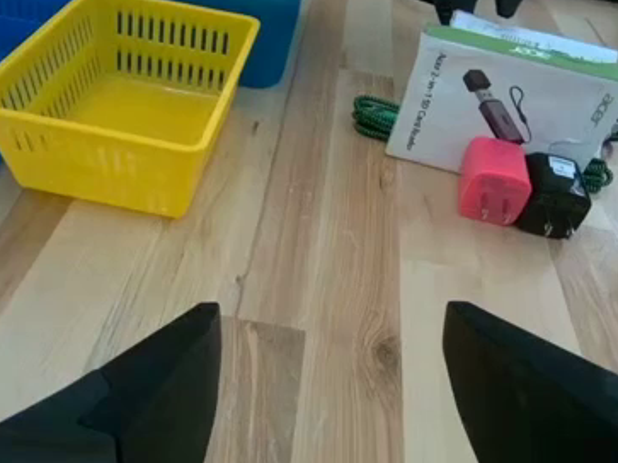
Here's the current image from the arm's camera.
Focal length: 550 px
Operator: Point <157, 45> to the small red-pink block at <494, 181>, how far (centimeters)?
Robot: 23
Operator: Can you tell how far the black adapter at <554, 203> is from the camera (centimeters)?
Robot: 30
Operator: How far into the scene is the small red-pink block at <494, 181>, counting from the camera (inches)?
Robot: 12
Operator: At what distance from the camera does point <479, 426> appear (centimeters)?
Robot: 9
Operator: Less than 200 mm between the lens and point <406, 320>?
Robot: No
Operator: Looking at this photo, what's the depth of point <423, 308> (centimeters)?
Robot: 27
